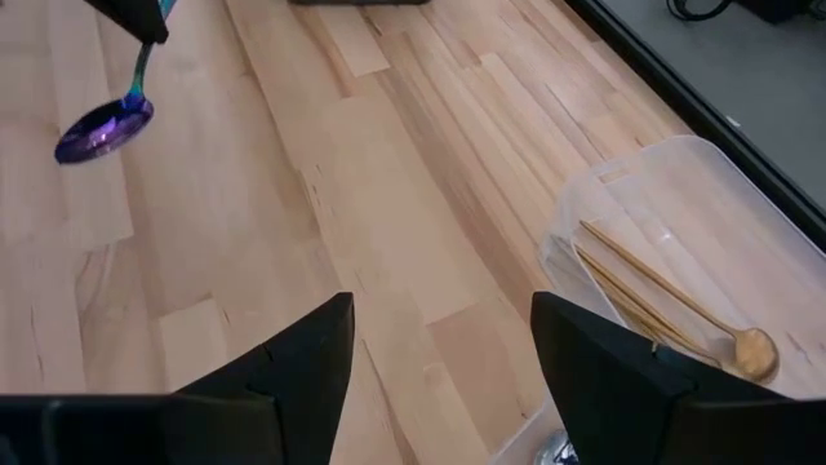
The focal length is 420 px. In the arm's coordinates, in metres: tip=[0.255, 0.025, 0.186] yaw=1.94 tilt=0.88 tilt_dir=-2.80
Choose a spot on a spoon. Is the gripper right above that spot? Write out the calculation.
Spoon: at (112, 123)
Going straight down, the gripper lands at: (416, 409)
Offset right in the image ≈ -0.168 m
Offset up in the image ≈ 0.125 m
Image right, in the arm's axes = (cos(yaw), sin(yaw)) = (cos(1.94), sin(1.94)) = (-0.361, 0.933)
Image up, in the arm's axes = (-sin(yaw), cos(yaw)) = (-0.933, -0.361)
Move = offset right × image right + offset up × image up = -0.168 × (-0.361, 0.933) + 0.125 × (-0.933, -0.361) = (-0.056, -0.202) m
Target = tip + move = (0.255, 0.025) + (-0.056, -0.202) = (0.199, -0.177) m
Length of the move = √((-0.056)² + (-0.202)²) = 0.210 m
Lined up (within 0.02 m)? 0.210 ≥ 0.02, so no
